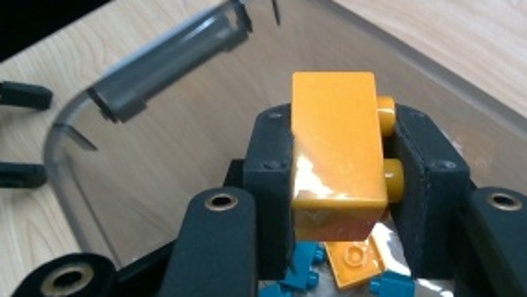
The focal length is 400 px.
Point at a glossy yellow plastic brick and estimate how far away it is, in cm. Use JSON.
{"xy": [338, 201], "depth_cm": 8.5}
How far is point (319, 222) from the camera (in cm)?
9.1
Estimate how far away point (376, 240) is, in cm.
26.0
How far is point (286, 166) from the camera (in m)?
0.077
